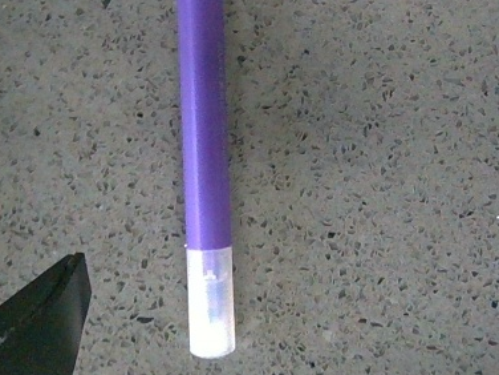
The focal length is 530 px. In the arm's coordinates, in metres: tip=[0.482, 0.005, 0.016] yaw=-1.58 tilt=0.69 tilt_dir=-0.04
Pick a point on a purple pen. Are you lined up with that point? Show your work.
Purple pen: at (206, 217)
Going straight down, the gripper lands at: (263, 265)
Gap right in the picture ≈ -0.020 m
Gap up in the picture ≈ 0.016 m
Picture right, in the arm's axes = (cos(yaw), sin(yaw)) = (cos(-1.58), sin(-1.58)) = (-0.009, -1.000)
Picture up, in the arm's axes = (-sin(yaw), cos(yaw)) = (1.000, -0.009)
Move = gap right × picture right + gap up × picture up = -0.020 × (-0.009, -1.000) + 0.016 × (1.000, -0.009) = (0.016, 0.020) m
Target = tip + move = (0.482, 0.005) + (0.016, 0.020) = (0.498, 0.025) m
Distance to move = √(0.016² + 0.020²) = 0.026 m
Lined up (within 0.02 m)? 0.026 ≥ 0.02, so no
